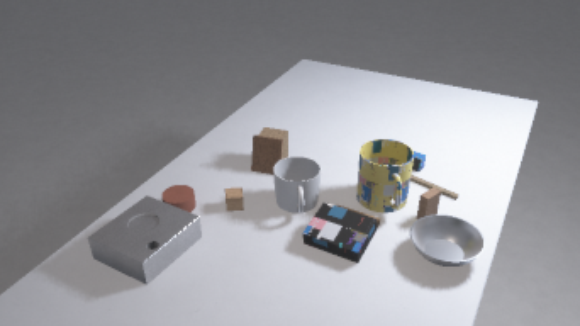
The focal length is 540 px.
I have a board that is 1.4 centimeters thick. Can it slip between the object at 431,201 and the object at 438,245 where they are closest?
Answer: Yes
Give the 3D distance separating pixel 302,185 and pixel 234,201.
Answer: Around 12.8 centimeters
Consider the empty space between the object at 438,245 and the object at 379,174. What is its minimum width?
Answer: Around 4.5 centimeters
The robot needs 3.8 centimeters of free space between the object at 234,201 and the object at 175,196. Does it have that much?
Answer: Yes
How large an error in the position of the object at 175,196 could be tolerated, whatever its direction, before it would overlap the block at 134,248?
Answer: Around 1.8 centimeters
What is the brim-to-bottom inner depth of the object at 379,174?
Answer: Around 9.7 centimeters
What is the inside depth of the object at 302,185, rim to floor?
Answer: Around 6.9 centimeters
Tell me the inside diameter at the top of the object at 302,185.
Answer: Around 8.2 centimeters
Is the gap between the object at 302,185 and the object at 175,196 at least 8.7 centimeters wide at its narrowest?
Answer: Yes
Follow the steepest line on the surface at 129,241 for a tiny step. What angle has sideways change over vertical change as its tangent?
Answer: Around 89°
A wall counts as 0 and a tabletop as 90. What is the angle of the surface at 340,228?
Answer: Around 79°
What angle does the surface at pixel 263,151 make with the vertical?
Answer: Around 16°
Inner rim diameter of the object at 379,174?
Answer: Around 9.2 centimeters
